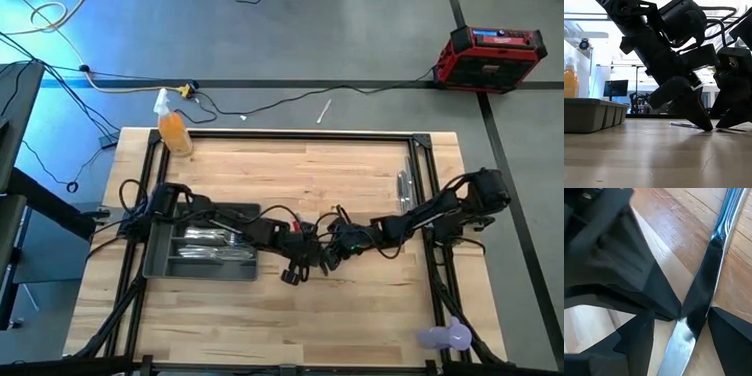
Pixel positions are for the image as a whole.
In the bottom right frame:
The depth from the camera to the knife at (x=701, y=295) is 4.5 in.
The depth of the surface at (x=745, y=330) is 2.9 in.
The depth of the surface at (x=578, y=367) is 1.3 in.
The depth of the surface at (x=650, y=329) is 3.4 in.
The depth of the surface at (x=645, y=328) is 3.0 in.
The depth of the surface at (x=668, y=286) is 4.7 in.
